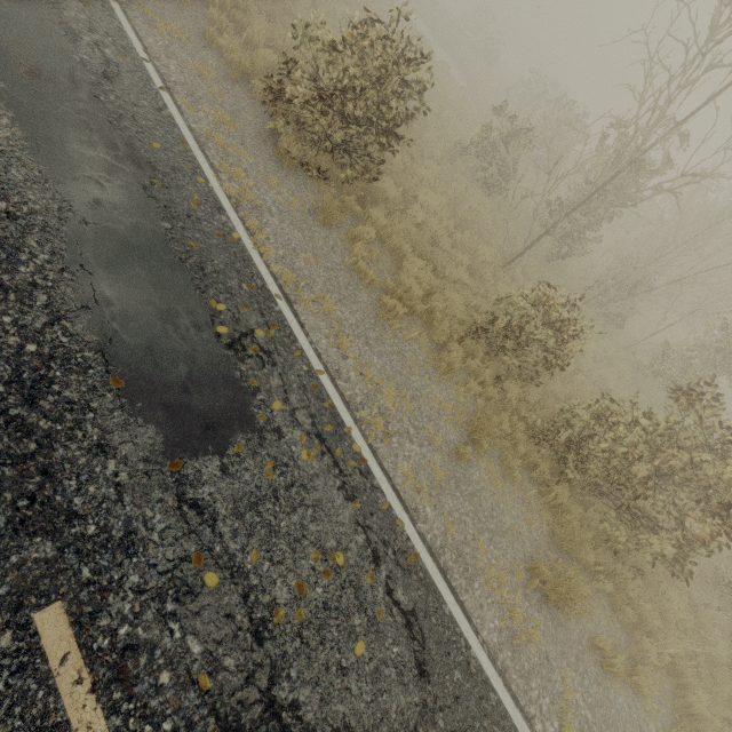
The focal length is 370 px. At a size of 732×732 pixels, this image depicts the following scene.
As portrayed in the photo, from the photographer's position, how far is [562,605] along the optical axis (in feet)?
19.4

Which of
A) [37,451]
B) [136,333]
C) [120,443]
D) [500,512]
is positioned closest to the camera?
[37,451]

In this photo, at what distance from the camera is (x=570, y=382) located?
10.9 metres

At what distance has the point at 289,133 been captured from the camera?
8227 millimetres

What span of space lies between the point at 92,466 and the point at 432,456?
479 centimetres

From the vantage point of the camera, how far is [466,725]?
4.31 m

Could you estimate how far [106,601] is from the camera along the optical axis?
122 inches

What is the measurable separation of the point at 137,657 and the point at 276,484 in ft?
6.15

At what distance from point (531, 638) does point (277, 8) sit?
664 inches

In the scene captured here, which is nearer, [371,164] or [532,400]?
[371,164]

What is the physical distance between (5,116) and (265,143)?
14.8 ft

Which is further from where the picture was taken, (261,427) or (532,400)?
(532,400)

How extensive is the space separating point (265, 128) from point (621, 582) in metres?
12.3

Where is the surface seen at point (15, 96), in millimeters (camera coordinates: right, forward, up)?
(-4729, 4938, 3634)

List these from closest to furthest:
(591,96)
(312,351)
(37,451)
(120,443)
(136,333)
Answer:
(37,451)
(120,443)
(136,333)
(312,351)
(591,96)

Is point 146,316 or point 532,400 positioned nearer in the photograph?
point 146,316

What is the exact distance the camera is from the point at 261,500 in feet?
13.8

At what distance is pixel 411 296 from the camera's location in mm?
7820

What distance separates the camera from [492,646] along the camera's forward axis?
5180mm

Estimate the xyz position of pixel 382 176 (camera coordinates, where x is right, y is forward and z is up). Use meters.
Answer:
(0.44, 9.63, 4.98)

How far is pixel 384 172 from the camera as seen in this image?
1061cm

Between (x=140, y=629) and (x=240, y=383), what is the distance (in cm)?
263
